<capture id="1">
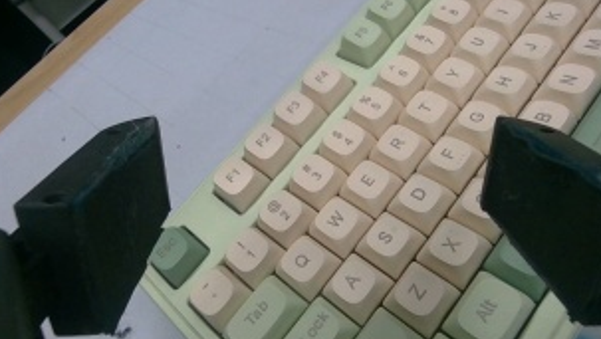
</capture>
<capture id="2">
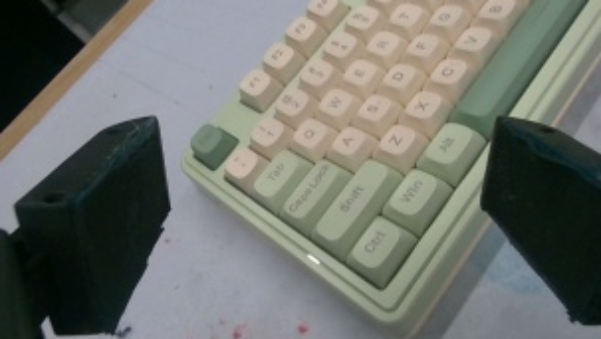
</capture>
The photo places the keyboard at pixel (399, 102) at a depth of 18.6 centimeters.
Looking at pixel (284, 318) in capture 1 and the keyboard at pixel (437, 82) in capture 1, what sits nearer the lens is pixel (284, 318) in capture 1.
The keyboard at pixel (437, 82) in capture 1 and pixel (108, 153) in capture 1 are 13.0 centimeters apart.
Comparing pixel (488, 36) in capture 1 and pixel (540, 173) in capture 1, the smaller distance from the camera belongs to pixel (540, 173) in capture 1.
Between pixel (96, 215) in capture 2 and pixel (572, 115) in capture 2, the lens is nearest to pixel (96, 215) in capture 2.
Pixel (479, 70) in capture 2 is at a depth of 17.9 centimeters.
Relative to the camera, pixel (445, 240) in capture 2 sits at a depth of 15.3 centimeters.
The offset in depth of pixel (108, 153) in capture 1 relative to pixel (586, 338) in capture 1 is -5.1 centimeters.
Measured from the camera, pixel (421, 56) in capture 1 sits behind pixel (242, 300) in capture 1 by 2.7 centimeters.
